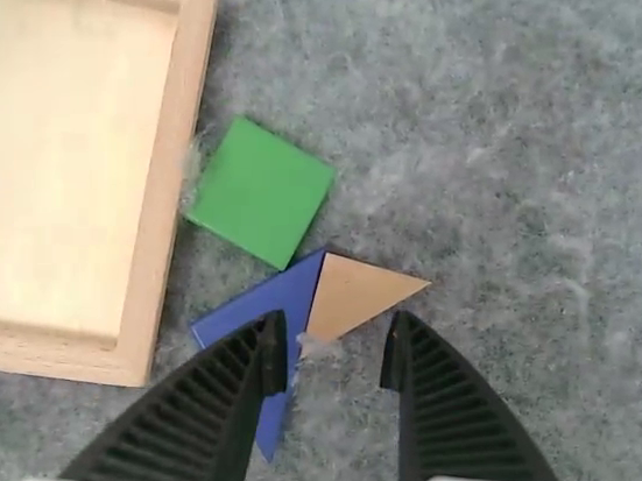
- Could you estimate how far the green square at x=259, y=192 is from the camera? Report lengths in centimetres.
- About 16.3 cm from the camera.
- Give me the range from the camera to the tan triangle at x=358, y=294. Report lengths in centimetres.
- Roughly 16.5 cm.
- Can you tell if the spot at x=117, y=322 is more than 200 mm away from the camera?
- no
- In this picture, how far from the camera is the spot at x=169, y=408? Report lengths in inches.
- I'd estimate 3.7 in.
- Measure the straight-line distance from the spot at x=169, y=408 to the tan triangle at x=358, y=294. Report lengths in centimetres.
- 8.2 cm
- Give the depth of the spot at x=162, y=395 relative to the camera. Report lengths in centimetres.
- Looks like 9.8 cm.
